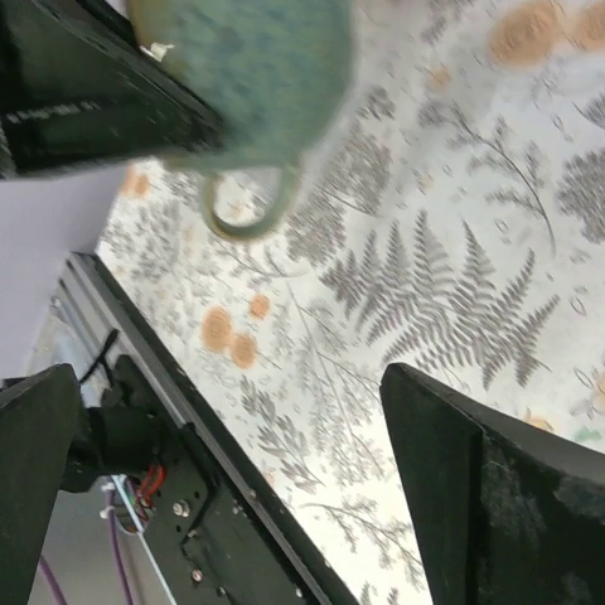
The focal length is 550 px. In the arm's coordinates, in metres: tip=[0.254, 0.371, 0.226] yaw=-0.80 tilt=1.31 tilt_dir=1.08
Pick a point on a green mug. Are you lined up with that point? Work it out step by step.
Green mug: pixel (259, 53)
Where the gripper would land if it went straight down: (537, 418)
Gap right in the image ≈ -0.002 m
Gap up in the image ≈ 0.117 m
Image right, in the arm's axes = (cos(yaw), sin(yaw)) = (cos(-0.80), sin(-0.80)) = (0.697, -0.717)
Image up, in the arm's axes = (-sin(yaw), cos(yaw)) = (0.717, 0.697)
Move = gap right * image right + gap up * image up = -0.002 * (0.697, -0.717) + 0.117 * (0.717, 0.697) = (0.082, 0.083) m
Target = tip + move = (0.254, 0.371) + (0.082, 0.083) = (0.336, 0.454) m
Distance to move = sqrt(0.082^2 + 0.083^2) = 0.117 m
Lined up (within 0.02 m)? 0.117 >= 0.02, so no
